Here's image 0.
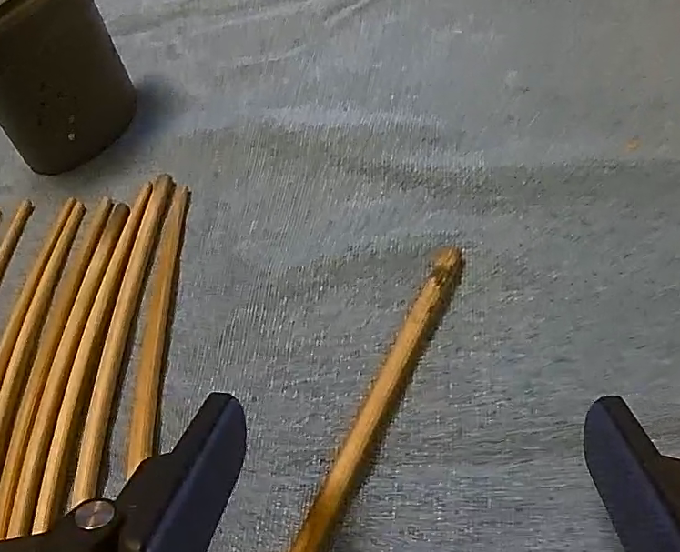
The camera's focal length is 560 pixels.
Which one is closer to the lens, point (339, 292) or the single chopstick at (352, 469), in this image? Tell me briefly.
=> The single chopstick at (352, 469), by the look of it.
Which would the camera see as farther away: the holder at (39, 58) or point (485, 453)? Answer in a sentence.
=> The holder at (39, 58) is the farther one.
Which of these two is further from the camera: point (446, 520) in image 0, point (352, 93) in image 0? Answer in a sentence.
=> My answer is point (352, 93) in image 0.
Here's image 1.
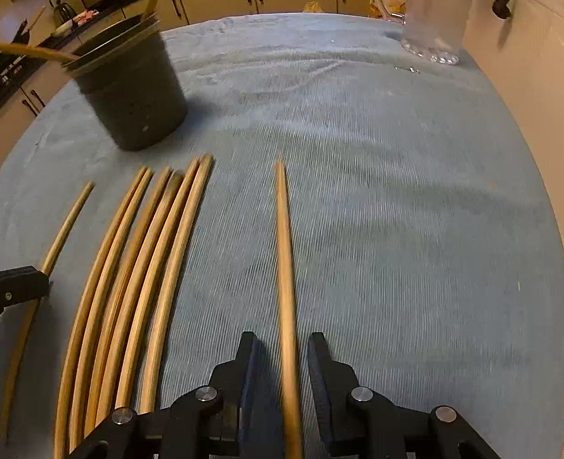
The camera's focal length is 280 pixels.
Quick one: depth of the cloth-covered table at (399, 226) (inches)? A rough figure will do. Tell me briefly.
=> Around 6in.
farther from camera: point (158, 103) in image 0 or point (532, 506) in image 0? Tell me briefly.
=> Probably point (158, 103) in image 0.
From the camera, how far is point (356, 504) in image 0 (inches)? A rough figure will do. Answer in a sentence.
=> It's roughly 6in from the lens.
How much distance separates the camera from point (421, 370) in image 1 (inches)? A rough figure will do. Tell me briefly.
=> About 4in from the camera.
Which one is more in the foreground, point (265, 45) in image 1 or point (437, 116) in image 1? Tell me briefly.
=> Looks like point (437, 116) in image 1.
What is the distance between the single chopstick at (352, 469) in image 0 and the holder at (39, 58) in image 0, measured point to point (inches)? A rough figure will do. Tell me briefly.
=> Straight line: 9in.
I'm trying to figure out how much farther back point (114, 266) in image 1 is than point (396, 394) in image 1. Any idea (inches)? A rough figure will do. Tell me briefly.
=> Looks like 2in.
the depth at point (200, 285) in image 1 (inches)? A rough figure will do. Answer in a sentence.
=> It's about 6in away.
